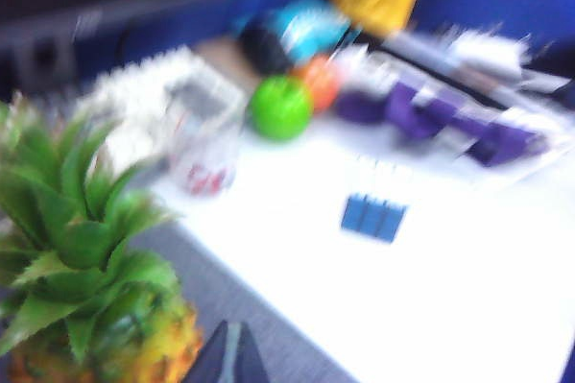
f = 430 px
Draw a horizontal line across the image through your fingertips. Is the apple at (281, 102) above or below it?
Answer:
Above.
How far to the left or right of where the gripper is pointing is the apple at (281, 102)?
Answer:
1.2 cm right.
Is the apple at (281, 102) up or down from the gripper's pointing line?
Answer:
Down.
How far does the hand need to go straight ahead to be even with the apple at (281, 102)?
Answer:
About 41.9 cm.
